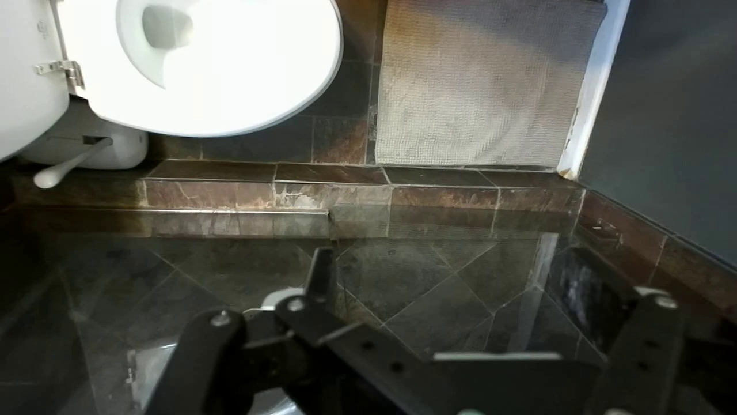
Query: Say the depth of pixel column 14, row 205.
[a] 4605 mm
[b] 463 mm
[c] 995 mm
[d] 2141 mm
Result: c
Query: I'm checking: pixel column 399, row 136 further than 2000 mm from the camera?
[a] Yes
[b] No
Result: b
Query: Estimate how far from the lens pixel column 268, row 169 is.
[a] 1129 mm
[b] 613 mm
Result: a
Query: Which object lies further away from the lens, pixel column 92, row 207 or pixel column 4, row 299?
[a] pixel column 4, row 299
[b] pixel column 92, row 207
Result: b
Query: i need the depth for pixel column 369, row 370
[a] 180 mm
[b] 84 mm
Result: b
